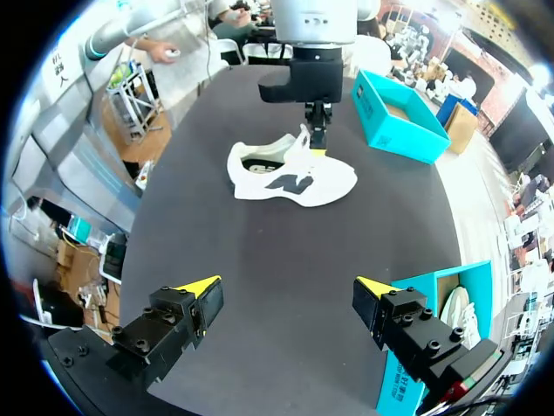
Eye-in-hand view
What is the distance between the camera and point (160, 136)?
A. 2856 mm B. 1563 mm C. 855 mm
B
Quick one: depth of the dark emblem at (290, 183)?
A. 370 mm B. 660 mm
A
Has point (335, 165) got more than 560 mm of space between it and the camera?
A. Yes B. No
B
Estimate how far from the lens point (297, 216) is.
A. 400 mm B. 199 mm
A
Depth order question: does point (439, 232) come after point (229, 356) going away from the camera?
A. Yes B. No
A
